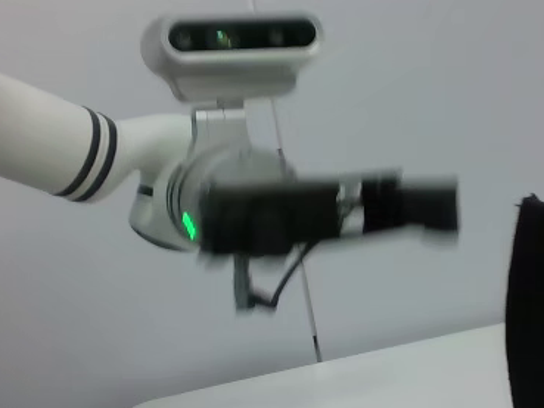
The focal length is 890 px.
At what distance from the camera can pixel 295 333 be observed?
2.894 ft

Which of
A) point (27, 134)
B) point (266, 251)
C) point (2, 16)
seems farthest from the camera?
point (2, 16)

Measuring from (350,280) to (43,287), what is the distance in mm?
291

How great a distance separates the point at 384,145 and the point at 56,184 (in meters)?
0.411

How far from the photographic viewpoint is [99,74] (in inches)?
32.96

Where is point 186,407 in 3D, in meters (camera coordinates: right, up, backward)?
(-0.076, -0.181, -0.802)

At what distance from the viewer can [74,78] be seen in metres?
0.836

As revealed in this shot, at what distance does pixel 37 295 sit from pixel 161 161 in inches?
13.32

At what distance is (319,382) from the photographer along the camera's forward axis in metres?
0.807

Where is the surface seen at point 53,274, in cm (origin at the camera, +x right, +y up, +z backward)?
(-20.2, -6.6, -85.0)

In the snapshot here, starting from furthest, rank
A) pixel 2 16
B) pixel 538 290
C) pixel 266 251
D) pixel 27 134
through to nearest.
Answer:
1. pixel 2 16
2. pixel 27 134
3. pixel 266 251
4. pixel 538 290

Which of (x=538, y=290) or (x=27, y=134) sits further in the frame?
(x=27, y=134)

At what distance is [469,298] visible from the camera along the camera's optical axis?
35.34 inches

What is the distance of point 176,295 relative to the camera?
865 millimetres

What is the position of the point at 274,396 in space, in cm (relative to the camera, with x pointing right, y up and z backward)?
(0.3, -17.0, -78.6)

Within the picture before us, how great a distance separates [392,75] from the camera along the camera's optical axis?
34.10 inches

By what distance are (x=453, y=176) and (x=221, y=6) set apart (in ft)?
0.917

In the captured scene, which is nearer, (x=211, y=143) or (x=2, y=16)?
(x=211, y=143)

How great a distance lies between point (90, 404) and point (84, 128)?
0.409m

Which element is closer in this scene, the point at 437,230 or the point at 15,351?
the point at 437,230

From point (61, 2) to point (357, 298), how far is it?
394 mm

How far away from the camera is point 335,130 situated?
86.6cm

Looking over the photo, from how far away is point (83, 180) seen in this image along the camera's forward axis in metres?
0.545
